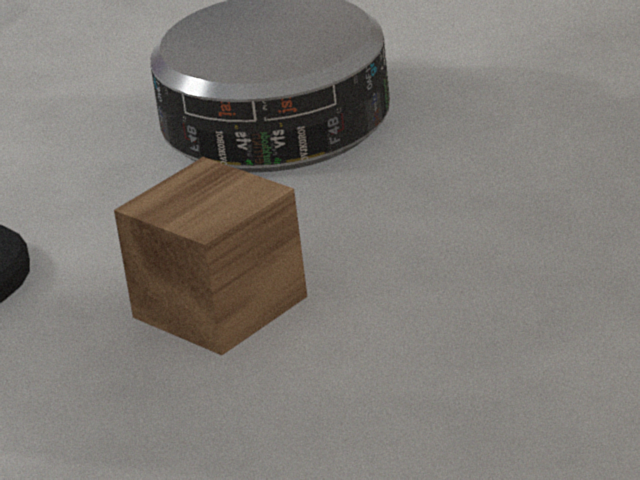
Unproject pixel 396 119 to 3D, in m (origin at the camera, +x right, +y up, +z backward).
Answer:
(0.028, 0.044, -0.735)

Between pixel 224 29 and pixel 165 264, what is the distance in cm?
15.0

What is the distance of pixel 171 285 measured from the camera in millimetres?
613

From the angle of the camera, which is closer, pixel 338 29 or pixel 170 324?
pixel 170 324

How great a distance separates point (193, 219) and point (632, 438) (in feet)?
0.484

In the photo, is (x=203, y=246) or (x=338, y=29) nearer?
(x=203, y=246)

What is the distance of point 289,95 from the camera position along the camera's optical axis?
27.21 inches

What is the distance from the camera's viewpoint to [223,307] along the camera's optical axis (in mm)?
606

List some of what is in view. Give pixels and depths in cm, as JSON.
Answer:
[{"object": "can", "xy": [271, 82], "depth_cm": 69.2}]

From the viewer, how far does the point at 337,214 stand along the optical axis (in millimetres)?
679

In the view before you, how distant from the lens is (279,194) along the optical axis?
61.4 centimetres

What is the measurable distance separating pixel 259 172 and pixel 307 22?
0.202 ft

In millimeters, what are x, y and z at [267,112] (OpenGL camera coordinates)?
(-18, 44, -693)

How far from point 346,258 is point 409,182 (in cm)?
5.2

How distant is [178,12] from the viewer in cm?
83.9

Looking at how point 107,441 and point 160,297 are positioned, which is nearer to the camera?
point 107,441

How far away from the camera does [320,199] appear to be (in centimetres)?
68.9

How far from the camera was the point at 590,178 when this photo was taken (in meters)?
0.683
